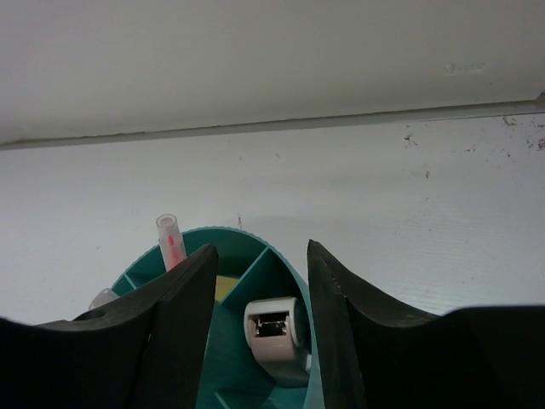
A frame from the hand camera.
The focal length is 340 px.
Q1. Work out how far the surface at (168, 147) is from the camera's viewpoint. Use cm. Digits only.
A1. 44.1

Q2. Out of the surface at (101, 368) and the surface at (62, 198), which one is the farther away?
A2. surface at (62, 198)

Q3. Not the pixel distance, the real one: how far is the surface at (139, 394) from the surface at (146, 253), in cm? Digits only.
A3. 16.8

